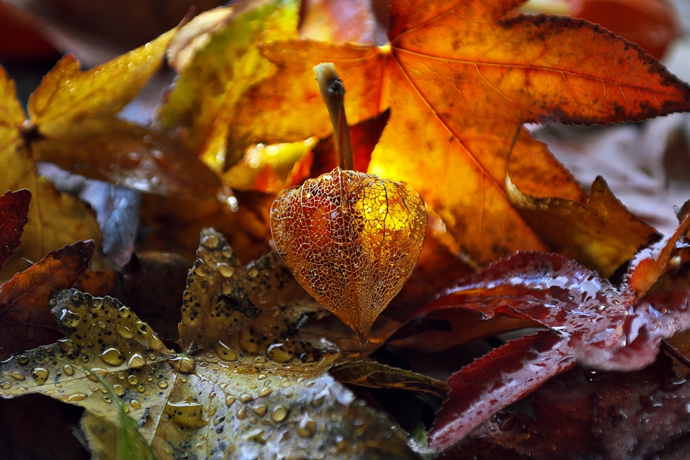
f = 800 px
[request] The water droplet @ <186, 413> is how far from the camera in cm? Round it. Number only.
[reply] 19
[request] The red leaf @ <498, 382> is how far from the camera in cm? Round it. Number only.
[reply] 19
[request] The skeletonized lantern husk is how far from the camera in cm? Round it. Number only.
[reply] 20
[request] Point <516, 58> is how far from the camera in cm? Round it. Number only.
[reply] 22
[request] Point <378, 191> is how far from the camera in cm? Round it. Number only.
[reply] 20
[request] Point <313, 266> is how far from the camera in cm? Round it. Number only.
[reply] 20
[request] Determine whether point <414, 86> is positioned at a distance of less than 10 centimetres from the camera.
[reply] no
